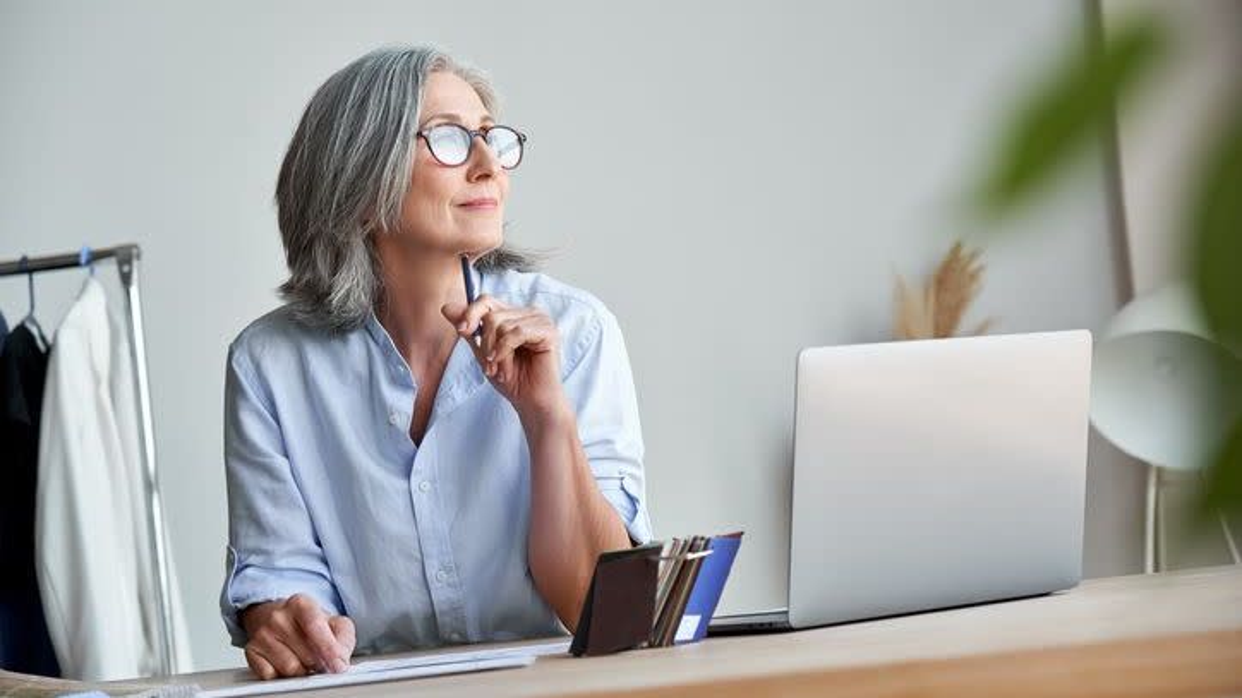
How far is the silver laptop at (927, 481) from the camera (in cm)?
215.7
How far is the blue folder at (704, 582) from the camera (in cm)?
216.9
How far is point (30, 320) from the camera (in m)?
3.575
